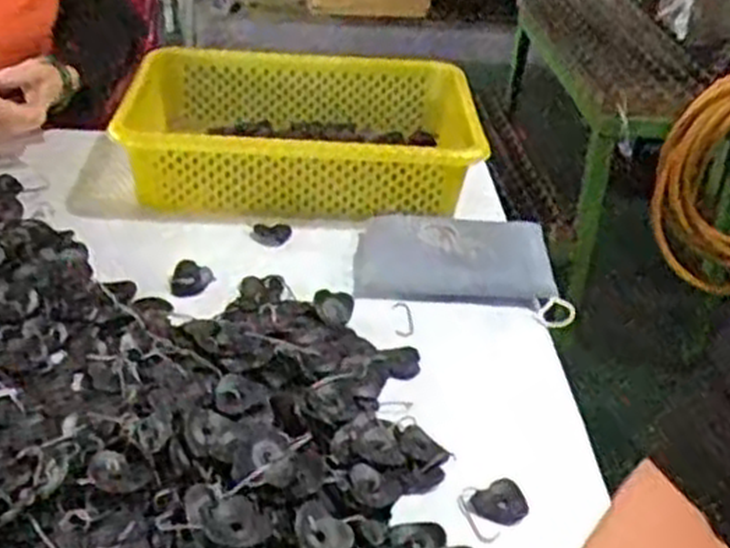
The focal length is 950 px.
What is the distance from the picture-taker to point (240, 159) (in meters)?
0.90

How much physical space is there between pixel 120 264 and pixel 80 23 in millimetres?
563

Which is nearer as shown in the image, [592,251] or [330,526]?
[330,526]

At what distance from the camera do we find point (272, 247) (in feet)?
2.97

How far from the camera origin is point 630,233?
63.26 inches

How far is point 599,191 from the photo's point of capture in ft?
5.46

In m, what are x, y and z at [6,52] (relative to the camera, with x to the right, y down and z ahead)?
(-0.418, -0.259, 1.105)

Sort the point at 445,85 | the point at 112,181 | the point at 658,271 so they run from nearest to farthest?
the point at 112,181
the point at 445,85
the point at 658,271

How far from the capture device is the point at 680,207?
156.9cm

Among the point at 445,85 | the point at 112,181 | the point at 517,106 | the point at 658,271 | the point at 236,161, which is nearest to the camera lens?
the point at 236,161

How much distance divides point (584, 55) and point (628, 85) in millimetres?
126

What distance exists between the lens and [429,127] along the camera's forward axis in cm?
115.1

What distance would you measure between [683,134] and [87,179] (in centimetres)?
99.4

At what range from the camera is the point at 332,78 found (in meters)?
1.12

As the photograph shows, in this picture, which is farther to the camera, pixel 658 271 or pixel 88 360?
pixel 658 271

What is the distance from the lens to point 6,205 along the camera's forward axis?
896mm

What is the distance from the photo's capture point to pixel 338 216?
939mm

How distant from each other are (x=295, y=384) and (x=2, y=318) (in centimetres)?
23.9

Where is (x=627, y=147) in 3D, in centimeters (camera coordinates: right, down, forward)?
(45.7, -22.1, 165.4)

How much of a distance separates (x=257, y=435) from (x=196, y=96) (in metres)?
0.58

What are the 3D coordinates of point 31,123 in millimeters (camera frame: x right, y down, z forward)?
(-350, -158, 997)

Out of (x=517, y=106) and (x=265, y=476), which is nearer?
(x=265, y=476)

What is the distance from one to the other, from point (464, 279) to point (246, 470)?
335 mm
